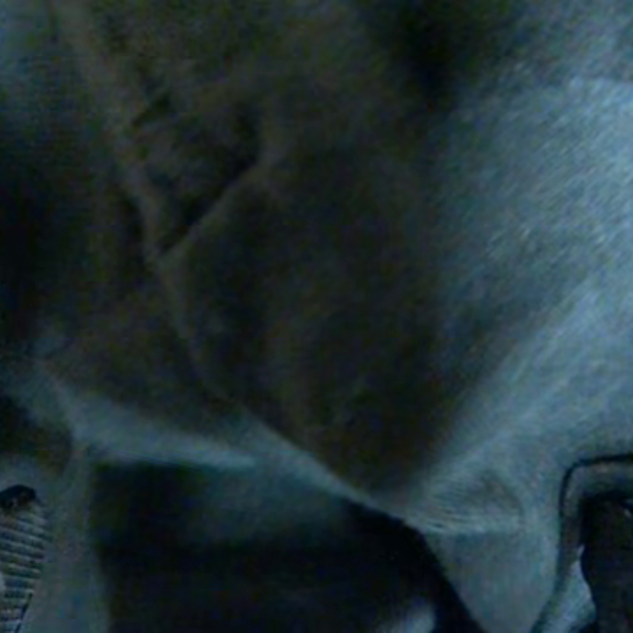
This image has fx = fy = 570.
**Distance and direction, both horizontal and vertical, from the gripper's aim to the black cloth @ (x=433, y=252), in inches? Roughly is fine.**
1 in to the right / 2 in up.

